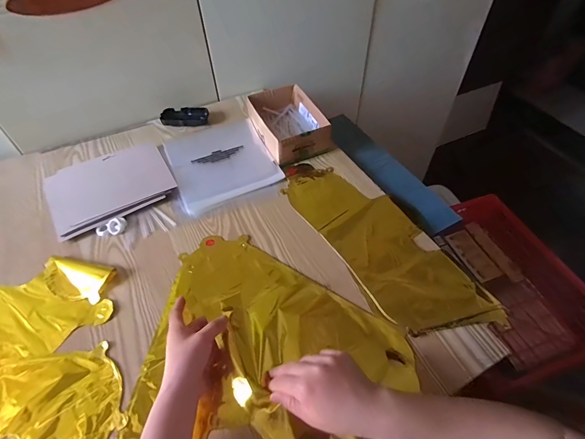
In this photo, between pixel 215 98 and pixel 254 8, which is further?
pixel 215 98

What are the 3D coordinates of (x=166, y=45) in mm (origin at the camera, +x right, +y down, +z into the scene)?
(-282, -391, 755)

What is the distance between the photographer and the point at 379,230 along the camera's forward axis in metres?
0.607

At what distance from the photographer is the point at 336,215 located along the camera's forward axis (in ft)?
2.065

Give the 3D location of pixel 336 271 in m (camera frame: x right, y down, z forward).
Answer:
(0.072, 0.087, 0.556)

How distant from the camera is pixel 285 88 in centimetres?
79.5

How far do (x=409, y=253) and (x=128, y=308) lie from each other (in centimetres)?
46.4

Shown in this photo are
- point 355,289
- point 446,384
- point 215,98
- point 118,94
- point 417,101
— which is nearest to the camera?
point 446,384

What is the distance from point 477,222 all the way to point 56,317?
3.716 ft

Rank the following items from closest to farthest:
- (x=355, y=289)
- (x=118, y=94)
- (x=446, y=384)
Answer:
(x=446, y=384) → (x=355, y=289) → (x=118, y=94)

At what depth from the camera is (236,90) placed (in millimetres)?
901

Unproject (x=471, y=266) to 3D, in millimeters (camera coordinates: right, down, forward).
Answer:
(541, 144, 1019)

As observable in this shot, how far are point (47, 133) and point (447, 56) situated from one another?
144.3 cm

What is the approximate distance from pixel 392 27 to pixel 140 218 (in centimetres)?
133.8

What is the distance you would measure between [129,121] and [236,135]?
0.894ft

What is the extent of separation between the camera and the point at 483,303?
1.700 ft

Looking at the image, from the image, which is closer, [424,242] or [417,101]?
[424,242]

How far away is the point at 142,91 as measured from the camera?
79.8 centimetres

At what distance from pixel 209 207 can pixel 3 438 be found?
424 millimetres

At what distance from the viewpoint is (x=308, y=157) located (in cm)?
72.2

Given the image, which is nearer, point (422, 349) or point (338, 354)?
point (338, 354)

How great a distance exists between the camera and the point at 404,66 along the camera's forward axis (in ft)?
4.856

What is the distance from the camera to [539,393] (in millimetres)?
706
